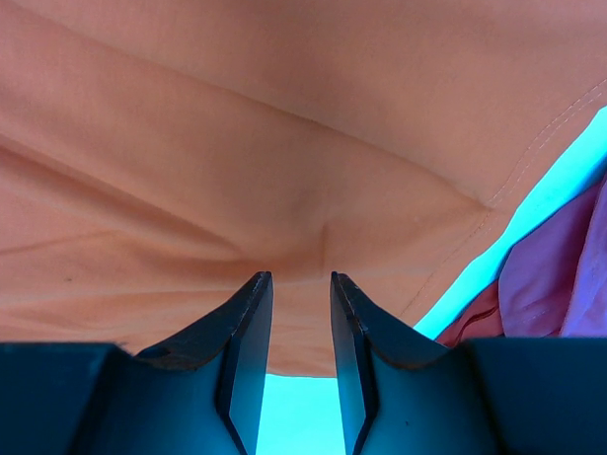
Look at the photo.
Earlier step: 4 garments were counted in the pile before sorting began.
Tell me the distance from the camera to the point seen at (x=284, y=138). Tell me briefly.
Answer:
About 15.4 centimeters from the camera.
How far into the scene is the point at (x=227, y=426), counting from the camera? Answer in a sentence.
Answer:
I'd say 6.5 centimeters.
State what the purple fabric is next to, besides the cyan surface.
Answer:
The purple fabric is next to a piece of dark red fabric.
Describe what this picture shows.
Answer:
A dark two-fingered gripper is above a large orange-brown cloth on a bright cyan surface, with purple and dark red fabric at the right.
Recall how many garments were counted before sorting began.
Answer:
4 garments
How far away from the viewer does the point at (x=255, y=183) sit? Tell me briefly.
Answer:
Close to 16.3 centimeters.
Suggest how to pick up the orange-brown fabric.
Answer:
Pinch a fold or edge gently, then lift slowly.
